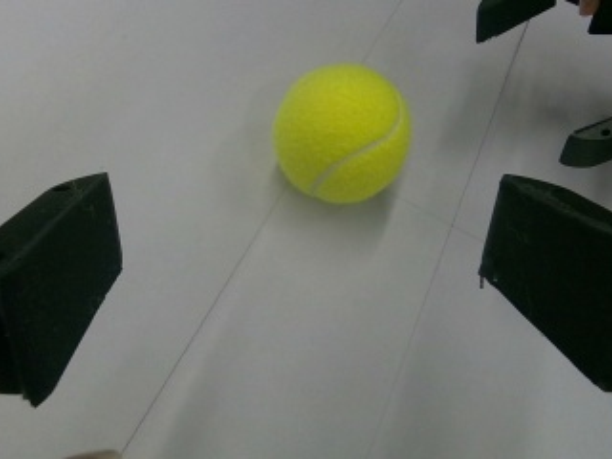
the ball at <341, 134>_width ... 6.3 centimetres
